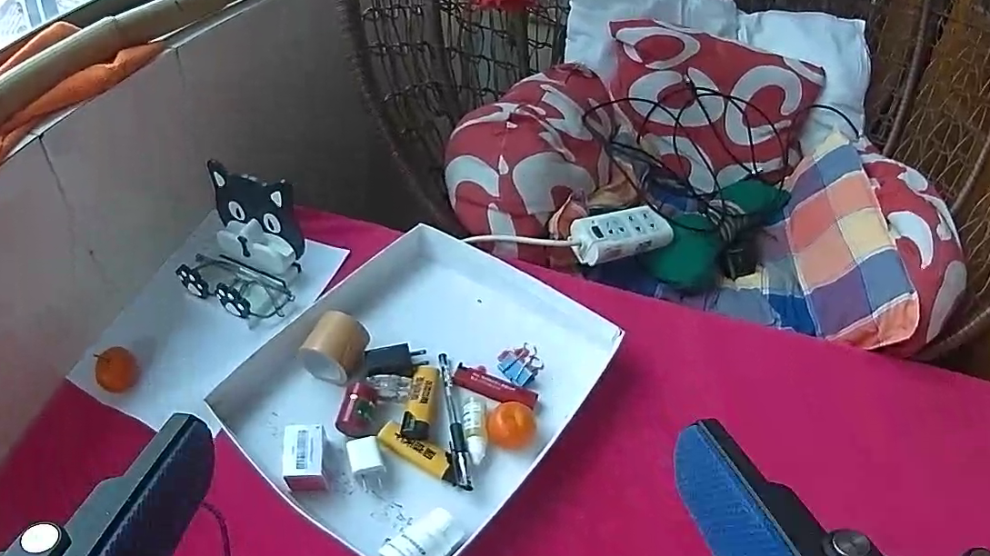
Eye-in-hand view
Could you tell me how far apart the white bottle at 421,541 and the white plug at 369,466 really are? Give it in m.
roughly 0.079 meters

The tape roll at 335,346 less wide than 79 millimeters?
Yes

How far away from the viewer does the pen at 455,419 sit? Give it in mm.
It's about 468 millimeters away.

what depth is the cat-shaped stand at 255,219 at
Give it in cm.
Its depth is about 58.0 centimeters.

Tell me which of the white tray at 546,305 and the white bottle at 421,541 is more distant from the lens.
I'd go with the white tray.

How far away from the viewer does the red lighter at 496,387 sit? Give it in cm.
Around 49.2 centimeters.

